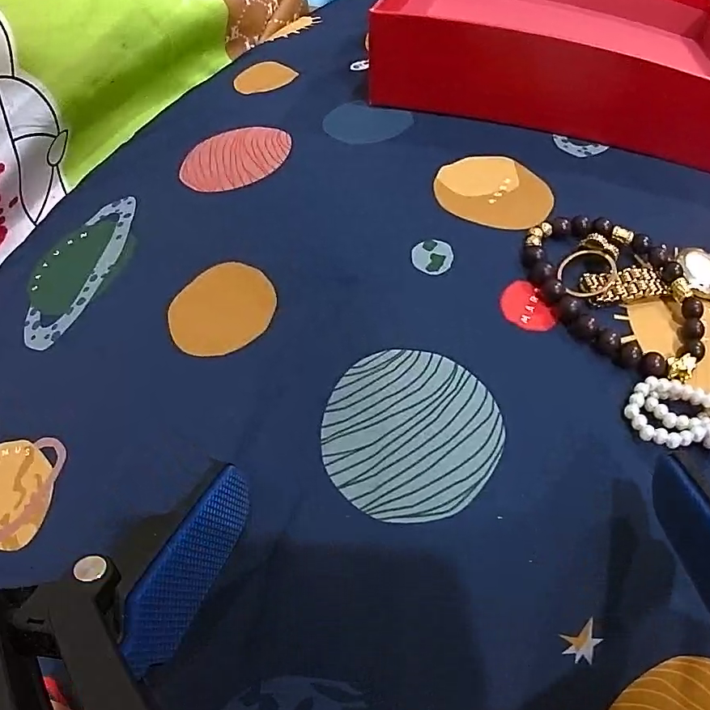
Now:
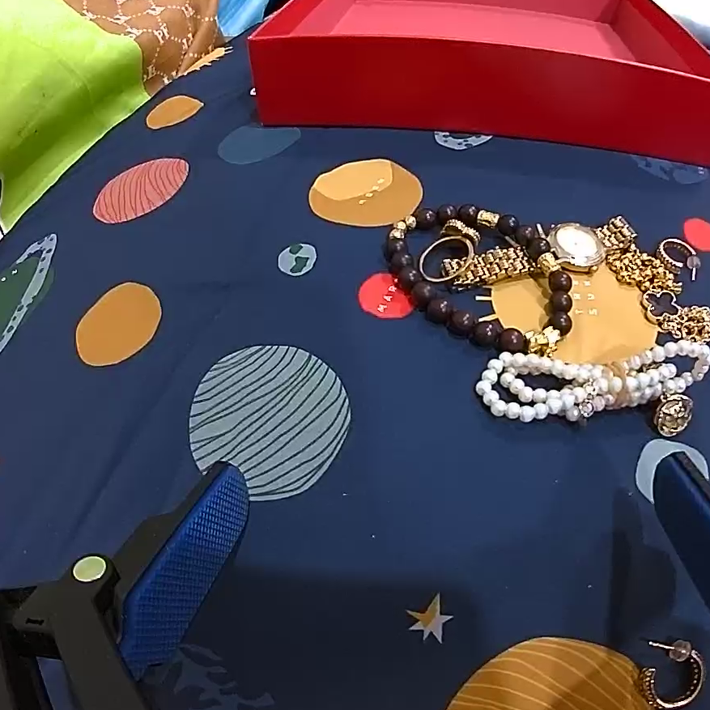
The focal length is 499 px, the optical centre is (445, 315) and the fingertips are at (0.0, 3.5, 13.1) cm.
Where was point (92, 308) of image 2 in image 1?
[188, 287]
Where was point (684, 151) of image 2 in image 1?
out of view
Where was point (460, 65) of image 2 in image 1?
[580, 69]
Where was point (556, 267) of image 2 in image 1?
[689, 293]
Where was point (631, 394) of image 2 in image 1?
out of view
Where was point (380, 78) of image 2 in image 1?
[508, 73]
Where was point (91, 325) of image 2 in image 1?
[188, 306]
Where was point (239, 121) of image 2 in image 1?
[341, 97]
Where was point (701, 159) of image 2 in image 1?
out of view
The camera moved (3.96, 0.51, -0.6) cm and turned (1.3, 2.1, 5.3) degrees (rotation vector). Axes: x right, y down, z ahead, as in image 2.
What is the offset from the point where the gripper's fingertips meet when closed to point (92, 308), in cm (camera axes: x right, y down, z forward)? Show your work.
In image 1: (188, 287)
Lens distortion: too large to triangulate
Depth by eye ~ 14.8 cm
Right of the camera ~ -12.8 cm
Down from the camera ~ -0.2 cm
Offset = (right, down, depth) - fingertips = (-12.8, -0.2, 14.8) - (0.0, 3.5, 13.1) = (-12.8, -3.7, 1.7) cm
Between the fingers? no
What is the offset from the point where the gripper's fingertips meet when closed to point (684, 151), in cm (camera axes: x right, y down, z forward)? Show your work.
In image 1: out of view, so can't triangulate
Depth by eye ~ 22.4 cm
Right of the camera ~ 12.2 cm
Down from the camera ~ -8.3 cm
Offset = (right, down, depth) - fingertips = (12.2, -8.3, 22.4) - (0.0, 3.5, 13.1) = (12.2, -11.8, 9.3) cm
Between the fingers? no
